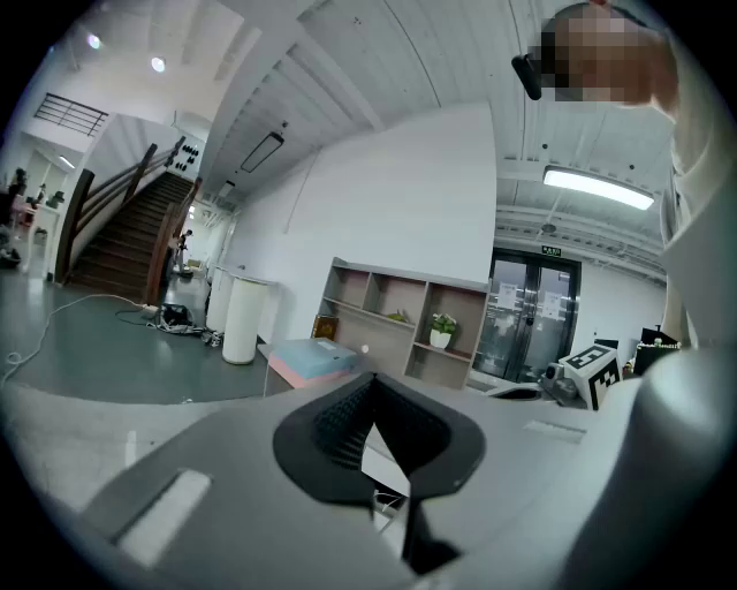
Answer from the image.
What's the as-the-crow-flies distance from the blue folder seen at (317, 354) to pixel (524, 369)?
A: 3.4 meters B: 1.9 meters
Answer:
A: 3.4 meters
If I'm looking through this camera, how far away is the blue folder seen at (317, 354)?
A: 0.7 meters B: 0.4 meters
Answer:
A: 0.7 meters
Let me know the depth of pixel (337, 165).
A: 0.4 meters B: 1.5 meters C: 0.8 meters D: 3.0 meters
Answer:
B: 1.5 meters
Which of the two, pixel (335, 314) or pixel (524, 369), is further from the camera?
A: pixel (335, 314) B: pixel (524, 369)
Answer:
B: pixel (524, 369)
Tell me if pixel (423, 333) is nearer to the camera than 0.47 meters.
A: Yes B: No
Answer:
B: No
What's the camera's distance to pixel (377, 198)?
A: 2.1 meters B: 1.2 meters
Answer:
B: 1.2 meters
